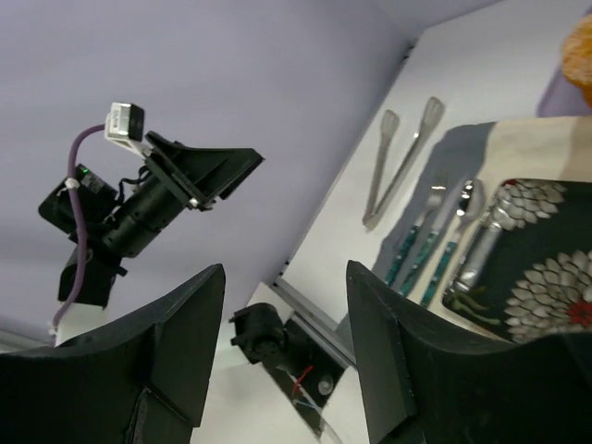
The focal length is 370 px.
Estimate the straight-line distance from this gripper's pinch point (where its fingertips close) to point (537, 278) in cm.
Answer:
37.1

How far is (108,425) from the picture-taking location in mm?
63

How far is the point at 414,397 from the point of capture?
65 mm

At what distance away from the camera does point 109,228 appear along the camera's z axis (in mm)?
415

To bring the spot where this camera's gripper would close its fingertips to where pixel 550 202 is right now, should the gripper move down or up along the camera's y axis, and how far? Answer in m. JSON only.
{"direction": "up", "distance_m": 0.046}

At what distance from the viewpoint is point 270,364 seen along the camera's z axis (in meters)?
0.584

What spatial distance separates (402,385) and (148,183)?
0.393 meters

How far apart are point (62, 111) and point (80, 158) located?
0.087 m

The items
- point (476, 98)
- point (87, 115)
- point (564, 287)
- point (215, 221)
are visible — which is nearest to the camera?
point (564, 287)

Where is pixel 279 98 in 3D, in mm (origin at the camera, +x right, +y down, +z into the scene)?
(-41, -286, 827)

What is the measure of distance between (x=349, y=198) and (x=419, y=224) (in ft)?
0.739

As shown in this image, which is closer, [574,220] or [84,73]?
[574,220]

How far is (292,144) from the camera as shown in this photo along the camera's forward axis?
33.87 inches

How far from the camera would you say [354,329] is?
133mm

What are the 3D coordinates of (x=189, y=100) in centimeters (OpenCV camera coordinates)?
(-22.2, -25.4, 74.4)

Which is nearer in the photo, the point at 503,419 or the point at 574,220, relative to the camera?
the point at 503,419

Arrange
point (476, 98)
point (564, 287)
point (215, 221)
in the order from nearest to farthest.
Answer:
point (564, 287) → point (476, 98) → point (215, 221)

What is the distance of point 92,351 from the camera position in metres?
0.064

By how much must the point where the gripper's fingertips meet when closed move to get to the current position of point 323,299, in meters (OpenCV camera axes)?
(0.053, 0.120, 0.535)

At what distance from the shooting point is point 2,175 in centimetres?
62.9

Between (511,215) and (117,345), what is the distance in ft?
1.619

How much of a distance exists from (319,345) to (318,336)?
0.070 feet

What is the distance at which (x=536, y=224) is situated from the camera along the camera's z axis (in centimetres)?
43.1

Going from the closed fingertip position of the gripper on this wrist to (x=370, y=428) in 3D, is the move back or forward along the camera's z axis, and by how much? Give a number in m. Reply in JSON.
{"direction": "back", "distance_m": 0.044}

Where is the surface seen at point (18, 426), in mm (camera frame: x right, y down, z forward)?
(-35, 25, 46)

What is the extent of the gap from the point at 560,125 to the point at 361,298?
0.479m
